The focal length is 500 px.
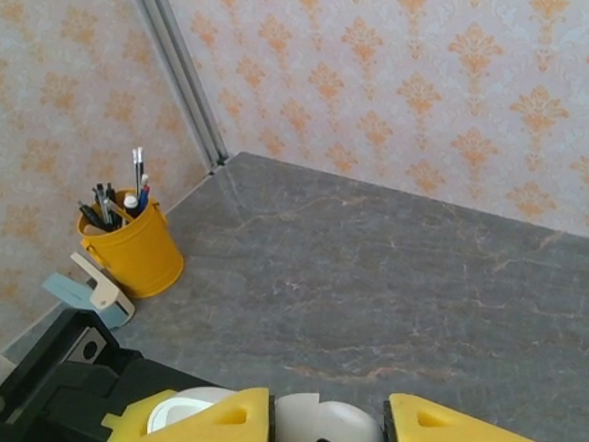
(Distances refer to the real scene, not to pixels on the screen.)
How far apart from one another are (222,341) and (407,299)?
0.735ft

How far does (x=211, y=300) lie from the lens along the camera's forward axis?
65.4 centimetres

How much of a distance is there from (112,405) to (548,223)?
1.925 ft

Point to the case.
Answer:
(178, 411)

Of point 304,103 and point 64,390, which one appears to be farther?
point 304,103

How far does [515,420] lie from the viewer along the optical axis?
0.436 metres

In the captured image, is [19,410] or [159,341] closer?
[19,410]

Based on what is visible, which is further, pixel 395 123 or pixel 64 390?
pixel 395 123

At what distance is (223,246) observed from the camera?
28.76 inches

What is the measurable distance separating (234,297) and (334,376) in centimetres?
18.3

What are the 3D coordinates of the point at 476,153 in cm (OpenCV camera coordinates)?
(22.5, -8.4, 60.3)

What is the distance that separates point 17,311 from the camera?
2.504 feet

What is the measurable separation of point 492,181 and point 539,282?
142 mm

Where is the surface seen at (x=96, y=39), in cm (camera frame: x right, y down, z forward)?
(-28.6, -26.3, 75.3)

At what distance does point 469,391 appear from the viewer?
1.539 feet

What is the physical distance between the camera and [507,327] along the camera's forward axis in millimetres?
510

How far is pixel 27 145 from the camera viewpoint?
717mm

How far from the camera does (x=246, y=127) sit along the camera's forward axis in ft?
2.864
